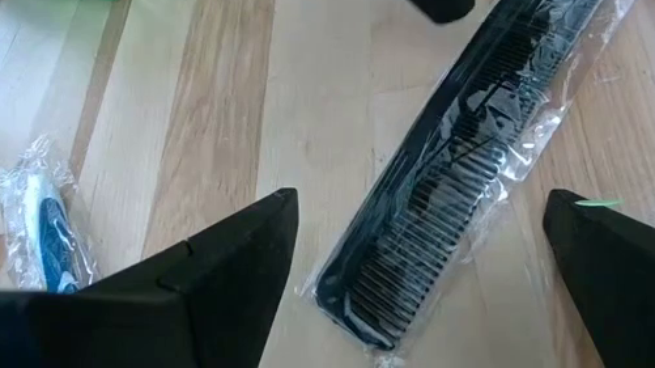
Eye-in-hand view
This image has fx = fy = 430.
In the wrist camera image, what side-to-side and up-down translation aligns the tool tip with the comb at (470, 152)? In its own frame, the gripper should go toward the comb at (470, 152) by 0.6 in right and 0.3 in up.
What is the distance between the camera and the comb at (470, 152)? The comb at (470, 152) appears at a camera distance of 4.9 in.
